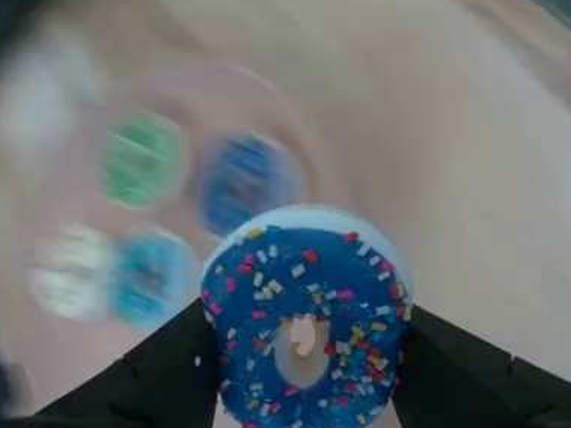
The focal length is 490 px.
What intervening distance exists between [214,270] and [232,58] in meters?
0.170

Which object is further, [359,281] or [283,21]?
[283,21]

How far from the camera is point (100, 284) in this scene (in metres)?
0.236

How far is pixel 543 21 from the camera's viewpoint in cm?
17.8

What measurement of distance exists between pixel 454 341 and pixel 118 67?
24.4cm

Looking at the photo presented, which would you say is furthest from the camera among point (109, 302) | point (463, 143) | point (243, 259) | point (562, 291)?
point (109, 302)

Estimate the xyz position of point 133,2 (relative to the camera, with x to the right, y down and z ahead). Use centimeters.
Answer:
(-8.5, -11.8, 27.2)

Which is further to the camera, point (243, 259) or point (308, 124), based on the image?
point (308, 124)

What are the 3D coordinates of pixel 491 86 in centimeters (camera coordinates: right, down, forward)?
(7.4, -4.6, 18.2)

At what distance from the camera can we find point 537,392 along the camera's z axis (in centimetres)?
6.5

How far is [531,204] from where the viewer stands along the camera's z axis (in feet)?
0.560

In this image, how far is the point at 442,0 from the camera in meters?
0.195

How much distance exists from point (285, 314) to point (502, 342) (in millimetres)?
110

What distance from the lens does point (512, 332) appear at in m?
0.167

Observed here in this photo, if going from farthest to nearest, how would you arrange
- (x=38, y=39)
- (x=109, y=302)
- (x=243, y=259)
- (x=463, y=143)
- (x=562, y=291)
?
(x=38, y=39) → (x=109, y=302) → (x=463, y=143) → (x=562, y=291) → (x=243, y=259)

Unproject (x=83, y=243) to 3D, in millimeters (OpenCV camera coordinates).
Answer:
(-103, 15, 244)

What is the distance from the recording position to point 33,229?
26.9cm

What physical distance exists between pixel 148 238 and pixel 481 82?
154mm

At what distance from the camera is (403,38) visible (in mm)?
200

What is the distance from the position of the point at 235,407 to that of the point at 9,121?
289mm

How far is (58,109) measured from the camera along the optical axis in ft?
0.938

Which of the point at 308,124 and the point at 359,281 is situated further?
the point at 308,124

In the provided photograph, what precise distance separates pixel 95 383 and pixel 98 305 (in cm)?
18.4
